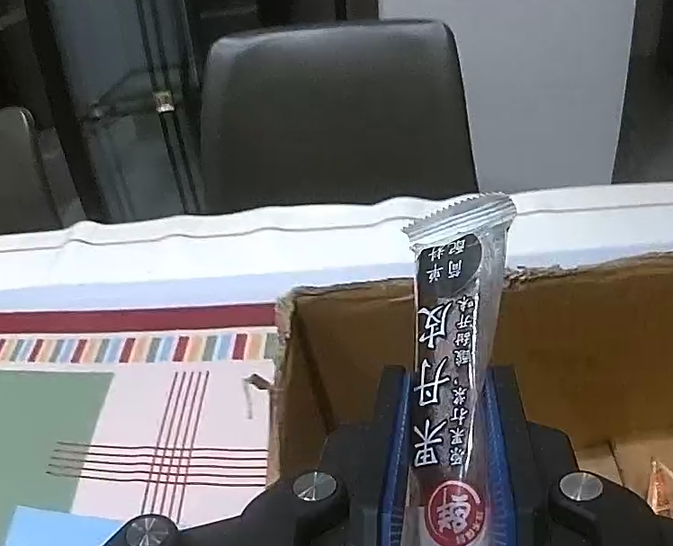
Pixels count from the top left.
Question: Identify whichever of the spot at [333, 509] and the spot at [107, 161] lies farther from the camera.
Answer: The spot at [107, 161]

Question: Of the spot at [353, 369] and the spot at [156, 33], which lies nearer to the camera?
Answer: The spot at [353, 369]

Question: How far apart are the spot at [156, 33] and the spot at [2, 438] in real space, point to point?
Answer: 117.4 cm

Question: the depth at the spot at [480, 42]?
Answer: 111.1 cm

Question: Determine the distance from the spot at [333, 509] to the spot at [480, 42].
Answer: 120.5 cm

